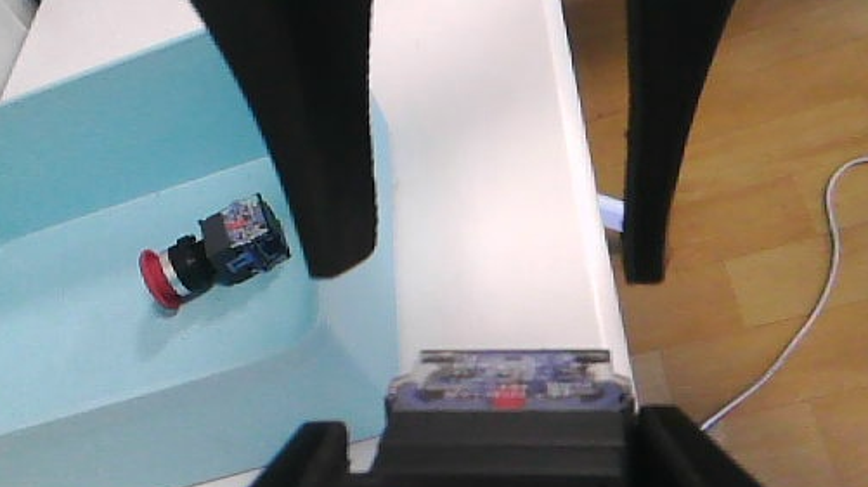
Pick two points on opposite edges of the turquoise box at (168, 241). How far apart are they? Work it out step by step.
True size ≈ 24.8 cm
Edges: (160, 47), (179, 485)
Apparent size = √((179 - 160)² + (485 - 47)²) = 438 px
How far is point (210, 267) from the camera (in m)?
0.487
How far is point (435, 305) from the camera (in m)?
0.444
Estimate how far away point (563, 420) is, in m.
0.103
